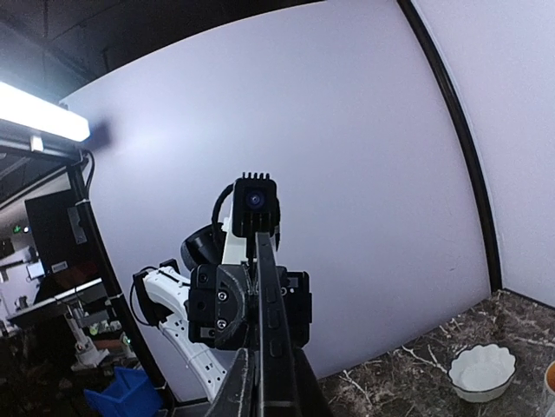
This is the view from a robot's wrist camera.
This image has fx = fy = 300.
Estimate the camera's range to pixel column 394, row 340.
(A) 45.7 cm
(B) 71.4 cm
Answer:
(B)
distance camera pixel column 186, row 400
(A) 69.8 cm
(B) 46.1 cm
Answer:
(A)
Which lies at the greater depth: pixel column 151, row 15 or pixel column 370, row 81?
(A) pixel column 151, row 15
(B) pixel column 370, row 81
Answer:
(A)
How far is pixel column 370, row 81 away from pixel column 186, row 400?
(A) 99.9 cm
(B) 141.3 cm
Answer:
(A)
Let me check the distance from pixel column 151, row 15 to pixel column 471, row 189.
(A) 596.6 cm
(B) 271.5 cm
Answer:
(B)
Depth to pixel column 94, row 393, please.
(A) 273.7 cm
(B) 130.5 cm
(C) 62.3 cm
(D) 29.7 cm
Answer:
(C)
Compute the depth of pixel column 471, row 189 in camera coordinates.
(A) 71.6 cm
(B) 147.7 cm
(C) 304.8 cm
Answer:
(A)
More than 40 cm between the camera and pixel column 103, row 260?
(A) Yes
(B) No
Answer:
(A)
